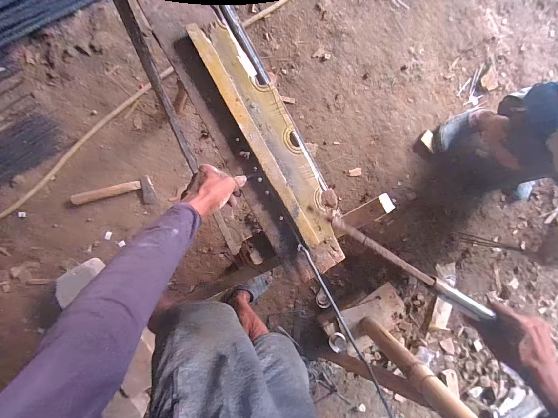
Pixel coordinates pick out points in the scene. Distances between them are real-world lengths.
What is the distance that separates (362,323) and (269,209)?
0.941 meters

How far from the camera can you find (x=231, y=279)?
4.481 feet

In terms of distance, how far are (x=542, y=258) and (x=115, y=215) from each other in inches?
86.91

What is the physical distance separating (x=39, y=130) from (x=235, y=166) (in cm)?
132.0

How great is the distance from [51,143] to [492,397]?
2.604 meters

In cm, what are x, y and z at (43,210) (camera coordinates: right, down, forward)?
(-111.4, 0.8, 129.5)

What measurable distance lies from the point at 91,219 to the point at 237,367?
1146 mm

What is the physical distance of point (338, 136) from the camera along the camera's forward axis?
51.99 inches

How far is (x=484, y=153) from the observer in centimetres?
134.5

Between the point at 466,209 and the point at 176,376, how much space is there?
1.513 meters

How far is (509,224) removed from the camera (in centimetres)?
145.8

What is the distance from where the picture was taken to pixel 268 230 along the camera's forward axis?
527 millimetres

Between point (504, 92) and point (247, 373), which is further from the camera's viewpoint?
point (504, 92)

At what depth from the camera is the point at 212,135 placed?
50.9cm

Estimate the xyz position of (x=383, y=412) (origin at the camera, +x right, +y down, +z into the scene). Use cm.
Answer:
(55.9, 109.4, 147.1)

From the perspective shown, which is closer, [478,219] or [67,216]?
[67,216]

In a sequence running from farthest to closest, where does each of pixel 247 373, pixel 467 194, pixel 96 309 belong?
pixel 467 194 > pixel 247 373 > pixel 96 309

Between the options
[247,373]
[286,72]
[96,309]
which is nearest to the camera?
[96,309]

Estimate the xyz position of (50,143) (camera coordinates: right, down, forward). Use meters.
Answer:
(-1.080, -0.308, 1.300)

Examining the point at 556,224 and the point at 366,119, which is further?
the point at 556,224

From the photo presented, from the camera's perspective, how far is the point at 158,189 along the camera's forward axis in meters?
1.252

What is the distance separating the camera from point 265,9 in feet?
4.122

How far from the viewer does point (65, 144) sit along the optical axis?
1314 millimetres
